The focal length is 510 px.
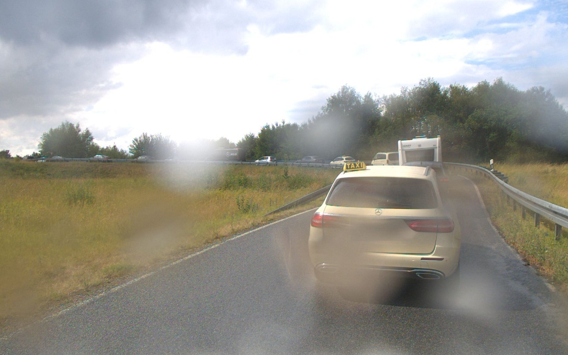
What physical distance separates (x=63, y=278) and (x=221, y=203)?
1470 cm

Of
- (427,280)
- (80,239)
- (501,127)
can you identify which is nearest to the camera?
(427,280)

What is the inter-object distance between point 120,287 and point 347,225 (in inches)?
118

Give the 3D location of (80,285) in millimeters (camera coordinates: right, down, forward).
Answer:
(-2597, 1313, 6631)

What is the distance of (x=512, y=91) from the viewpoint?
68.0m

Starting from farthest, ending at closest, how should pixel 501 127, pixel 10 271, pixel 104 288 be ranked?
pixel 501 127 → pixel 10 271 → pixel 104 288

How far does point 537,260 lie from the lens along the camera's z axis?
7.86m

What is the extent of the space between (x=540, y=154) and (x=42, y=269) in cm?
6111

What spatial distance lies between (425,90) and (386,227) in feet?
223

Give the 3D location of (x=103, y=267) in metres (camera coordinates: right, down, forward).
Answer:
(-2.78, 1.32, 8.01)

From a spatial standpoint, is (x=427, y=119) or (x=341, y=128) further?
(x=341, y=128)

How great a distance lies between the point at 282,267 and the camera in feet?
25.2

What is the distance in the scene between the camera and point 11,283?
7132mm

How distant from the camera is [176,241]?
1066 centimetres

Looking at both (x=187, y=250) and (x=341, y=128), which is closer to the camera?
(x=187, y=250)

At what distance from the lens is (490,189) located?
22811 millimetres

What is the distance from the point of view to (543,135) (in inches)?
2437

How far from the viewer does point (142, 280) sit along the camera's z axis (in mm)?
6964

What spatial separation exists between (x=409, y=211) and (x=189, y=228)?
8686 mm

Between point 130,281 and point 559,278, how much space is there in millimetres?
5606

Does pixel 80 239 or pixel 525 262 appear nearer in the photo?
pixel 525 262

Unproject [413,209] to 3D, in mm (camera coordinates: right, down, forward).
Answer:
(1412, 334, 5590)

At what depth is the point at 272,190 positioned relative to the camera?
28937mm
